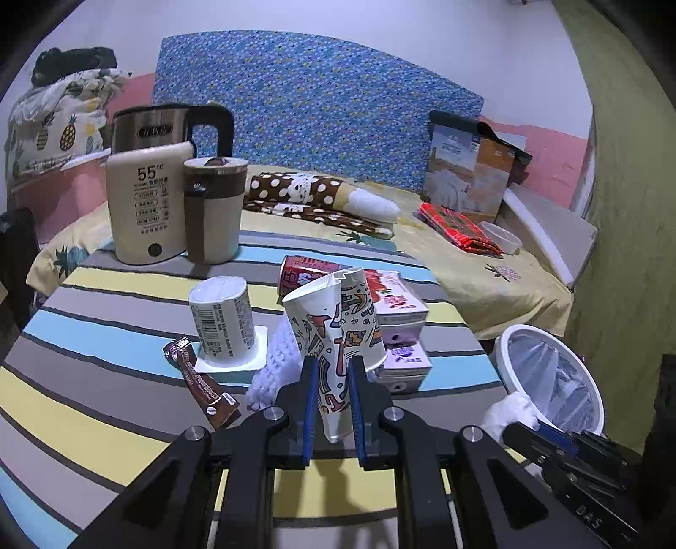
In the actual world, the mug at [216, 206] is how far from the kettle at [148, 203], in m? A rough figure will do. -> ~0.10 m
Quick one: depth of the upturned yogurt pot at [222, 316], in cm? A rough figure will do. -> ~17 cm
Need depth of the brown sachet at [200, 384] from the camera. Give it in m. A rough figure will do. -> ~0.17 m
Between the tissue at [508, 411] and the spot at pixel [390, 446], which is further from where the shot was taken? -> The tissue at [508, 411]
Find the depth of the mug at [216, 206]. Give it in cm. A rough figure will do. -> ~28 cm
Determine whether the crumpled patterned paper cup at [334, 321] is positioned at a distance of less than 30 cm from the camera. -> Yes
